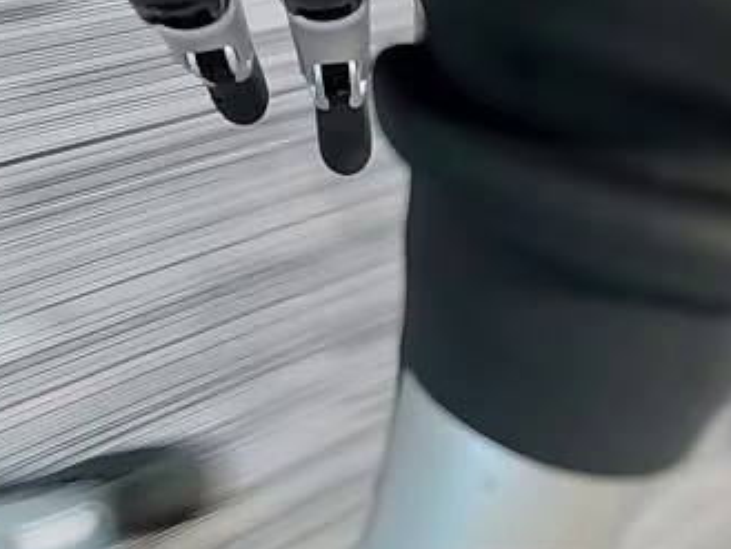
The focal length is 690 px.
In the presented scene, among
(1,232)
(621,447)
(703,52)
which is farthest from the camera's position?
(1,232)

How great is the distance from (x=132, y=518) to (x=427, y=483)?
1.648 ft

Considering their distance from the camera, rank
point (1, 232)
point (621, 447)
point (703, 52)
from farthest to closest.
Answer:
point (1, 232), point (621, 447), point (703, 52)

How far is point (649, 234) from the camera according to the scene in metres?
0.06

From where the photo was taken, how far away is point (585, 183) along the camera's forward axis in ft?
0.19

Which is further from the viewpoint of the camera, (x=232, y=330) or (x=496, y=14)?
(x=232, y=330)

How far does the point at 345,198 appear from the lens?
581mm

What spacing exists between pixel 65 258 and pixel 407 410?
49.5 cm

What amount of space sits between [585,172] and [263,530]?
1.773 ft

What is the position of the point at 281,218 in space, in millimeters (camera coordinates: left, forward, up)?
(67, 566, 45)

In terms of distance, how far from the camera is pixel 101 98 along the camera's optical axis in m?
0.53

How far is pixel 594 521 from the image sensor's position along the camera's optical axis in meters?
0.08

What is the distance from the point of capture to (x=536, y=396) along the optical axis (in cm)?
7.0

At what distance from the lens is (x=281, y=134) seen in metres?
0.57

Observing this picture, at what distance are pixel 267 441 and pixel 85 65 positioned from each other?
315mm

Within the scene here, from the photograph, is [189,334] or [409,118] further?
[189,334]

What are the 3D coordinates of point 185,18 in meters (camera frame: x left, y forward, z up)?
(0.032, 0.124, 0.045)

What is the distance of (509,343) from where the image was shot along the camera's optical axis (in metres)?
0.07

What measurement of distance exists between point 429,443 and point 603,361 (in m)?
0.02

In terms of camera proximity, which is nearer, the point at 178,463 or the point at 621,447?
the point at 621,447

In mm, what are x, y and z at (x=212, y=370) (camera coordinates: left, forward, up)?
(116, 547, -73)

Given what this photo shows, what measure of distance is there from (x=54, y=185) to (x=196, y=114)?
0.377 ft

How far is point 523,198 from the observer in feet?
0.20
